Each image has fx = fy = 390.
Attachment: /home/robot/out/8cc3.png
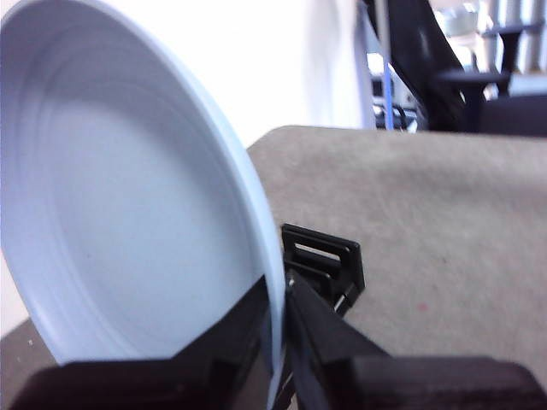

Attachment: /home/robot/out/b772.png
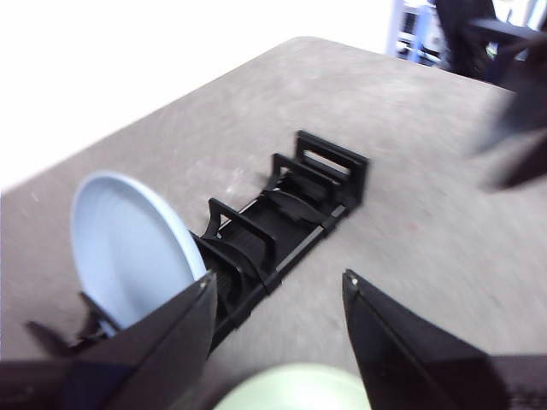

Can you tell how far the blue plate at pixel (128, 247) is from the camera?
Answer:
0.384 m
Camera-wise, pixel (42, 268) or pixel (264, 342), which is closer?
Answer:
pixel (264, 342)
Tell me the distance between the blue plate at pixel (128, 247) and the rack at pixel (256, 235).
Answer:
0.133 m
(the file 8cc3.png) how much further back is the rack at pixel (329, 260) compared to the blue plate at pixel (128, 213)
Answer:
0.348 m
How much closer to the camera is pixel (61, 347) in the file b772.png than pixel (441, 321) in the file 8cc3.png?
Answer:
0.107 m
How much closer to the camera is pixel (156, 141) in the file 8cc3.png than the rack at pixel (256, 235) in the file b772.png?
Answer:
0.278 m
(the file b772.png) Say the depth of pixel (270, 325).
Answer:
0.426 m
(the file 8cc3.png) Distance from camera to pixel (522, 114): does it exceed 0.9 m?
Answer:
yes
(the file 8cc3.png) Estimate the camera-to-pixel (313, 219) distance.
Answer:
0.681 m
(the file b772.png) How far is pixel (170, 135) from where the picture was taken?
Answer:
0.692 m
